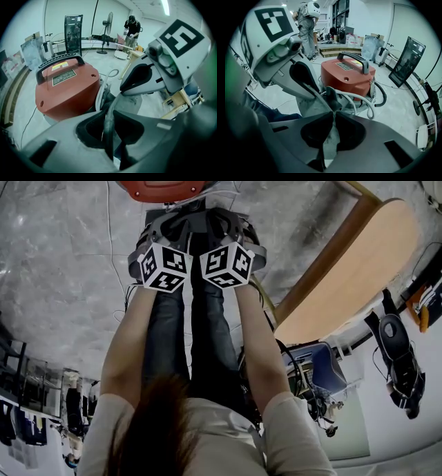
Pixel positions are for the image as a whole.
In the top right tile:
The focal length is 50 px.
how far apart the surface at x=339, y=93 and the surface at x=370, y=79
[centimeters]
Around 11.4 centimeters, point to point.
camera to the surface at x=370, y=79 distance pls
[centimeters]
14.5 centimeters from the camera.
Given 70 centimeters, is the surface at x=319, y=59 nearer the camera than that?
no
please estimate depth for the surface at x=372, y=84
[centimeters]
About 16.4 centimeters.
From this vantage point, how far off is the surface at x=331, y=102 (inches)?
About 5.1 inches from the camera.
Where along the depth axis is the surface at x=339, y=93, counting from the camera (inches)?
Estimated at 4.9 inches.
